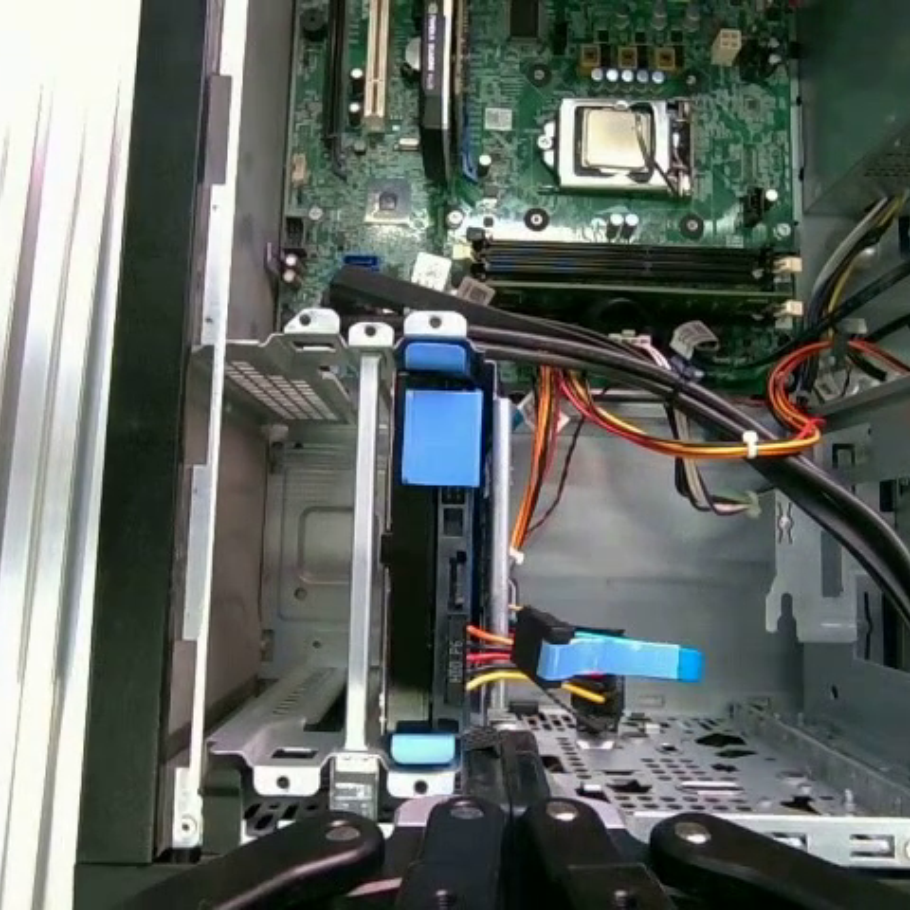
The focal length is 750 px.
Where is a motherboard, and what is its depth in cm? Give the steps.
Position in the image: (582, 160)
Opposite edges: (287, 178), (793, 178)
Span in pixels = 793 - 287 = 506 px
Actual span ~ 24.6 cm
Depth = focal length * actual span / span in pixels = 750 * 24.6 / 506 = 36.5 cm
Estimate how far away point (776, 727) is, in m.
0.292
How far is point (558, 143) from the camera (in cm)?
35.9
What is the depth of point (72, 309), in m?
0.371
